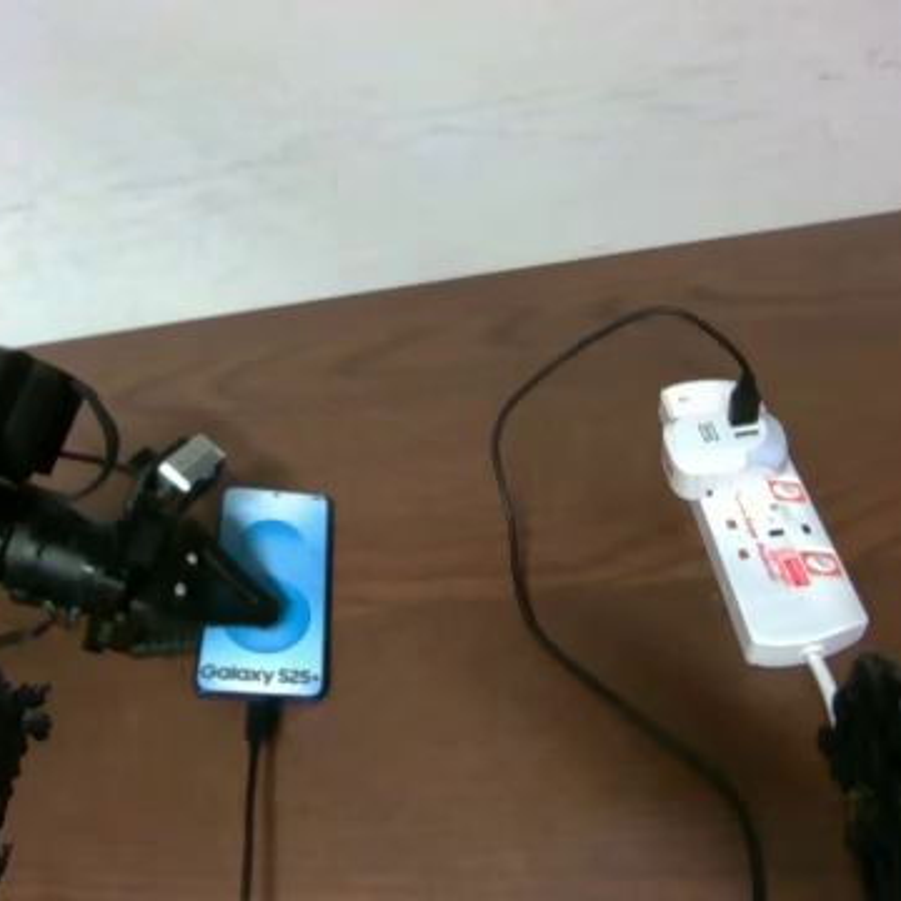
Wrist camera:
Input: To get the white adapter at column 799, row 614 over to the phone, would it have to go right or left in the image?
Output: left
Input: Is a gripper opening of 97 millimetres too small to fit around the white adapter?
Output: Nope.
